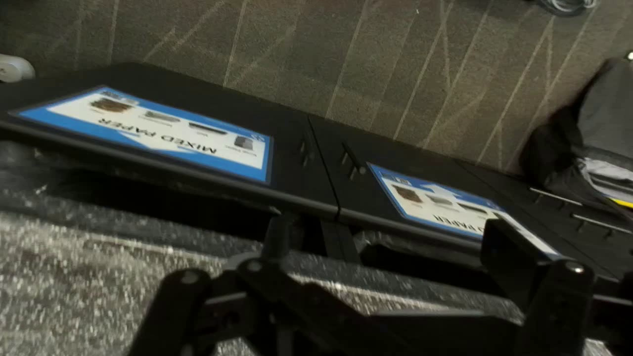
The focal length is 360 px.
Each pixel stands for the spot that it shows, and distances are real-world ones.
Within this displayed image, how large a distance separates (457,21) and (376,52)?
0.24 m

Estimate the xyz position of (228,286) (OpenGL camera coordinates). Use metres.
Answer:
(-0.028, -0.033, -0.112)

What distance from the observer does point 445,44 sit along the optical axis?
103.6cm

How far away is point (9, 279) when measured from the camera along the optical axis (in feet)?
0.80

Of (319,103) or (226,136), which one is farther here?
(319,103)

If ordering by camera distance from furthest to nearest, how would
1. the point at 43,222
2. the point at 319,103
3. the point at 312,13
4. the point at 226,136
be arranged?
the point at 319,103 > the point at 312,13 > the point at 226,136 > the point at 43,222

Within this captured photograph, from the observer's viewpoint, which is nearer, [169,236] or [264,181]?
[169,236]

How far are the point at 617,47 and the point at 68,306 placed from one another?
1447 millimetres

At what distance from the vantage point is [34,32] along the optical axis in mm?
937

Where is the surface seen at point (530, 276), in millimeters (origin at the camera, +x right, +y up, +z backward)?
(74, -34, -126)

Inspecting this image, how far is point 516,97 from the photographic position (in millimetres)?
1118

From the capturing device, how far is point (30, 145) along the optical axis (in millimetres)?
387

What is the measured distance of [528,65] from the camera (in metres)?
1.08

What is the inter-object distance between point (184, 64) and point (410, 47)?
63.2 centimetres

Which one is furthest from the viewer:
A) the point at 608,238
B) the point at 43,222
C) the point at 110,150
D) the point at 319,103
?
the point at 319,103

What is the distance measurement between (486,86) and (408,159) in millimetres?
425

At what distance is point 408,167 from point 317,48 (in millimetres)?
445

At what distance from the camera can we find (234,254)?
0.871ft

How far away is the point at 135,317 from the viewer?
0.876 feet

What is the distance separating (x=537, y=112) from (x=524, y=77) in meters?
0.13

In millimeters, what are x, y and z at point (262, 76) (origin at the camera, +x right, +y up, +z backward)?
(-157, 291, -1022)

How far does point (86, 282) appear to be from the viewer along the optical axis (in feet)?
0.83
